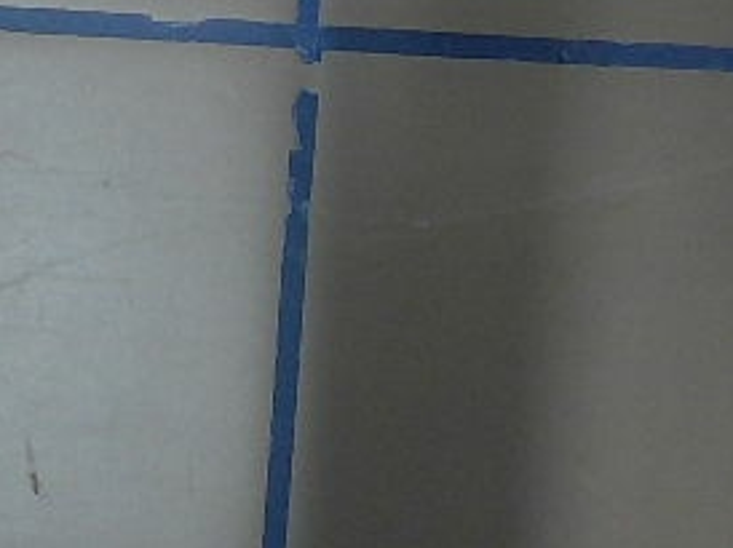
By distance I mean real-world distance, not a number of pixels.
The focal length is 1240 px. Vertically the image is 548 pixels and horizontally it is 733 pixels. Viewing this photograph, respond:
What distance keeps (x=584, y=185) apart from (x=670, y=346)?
7.8 centimetres

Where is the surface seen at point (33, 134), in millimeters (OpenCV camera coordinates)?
(-133, -55, 485)

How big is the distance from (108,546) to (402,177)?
20.0 cm

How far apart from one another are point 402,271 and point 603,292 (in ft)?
0.274

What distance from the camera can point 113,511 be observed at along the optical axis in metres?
0.530

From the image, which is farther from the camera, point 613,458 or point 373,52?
point 613,458

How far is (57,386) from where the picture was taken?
514 millimetres

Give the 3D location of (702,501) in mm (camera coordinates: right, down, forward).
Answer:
(141, 95, 555)

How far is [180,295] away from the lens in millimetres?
509

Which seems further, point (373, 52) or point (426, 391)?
point (426, 391)

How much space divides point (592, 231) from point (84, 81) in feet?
0.707

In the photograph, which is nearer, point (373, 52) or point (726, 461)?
point (373, 52)

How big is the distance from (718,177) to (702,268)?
38 millimetres

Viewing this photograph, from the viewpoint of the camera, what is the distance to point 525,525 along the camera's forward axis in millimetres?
550

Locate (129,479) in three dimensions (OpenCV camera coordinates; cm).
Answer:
(-10.0, 8.6, 52.7)

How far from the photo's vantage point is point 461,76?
497 millimetres

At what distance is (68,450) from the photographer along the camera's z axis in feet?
1.710

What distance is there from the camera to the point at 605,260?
0.523 meters

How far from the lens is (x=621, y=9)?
49.6 centimetres

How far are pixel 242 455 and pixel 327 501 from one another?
0.136 ft

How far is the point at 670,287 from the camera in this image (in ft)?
1.734
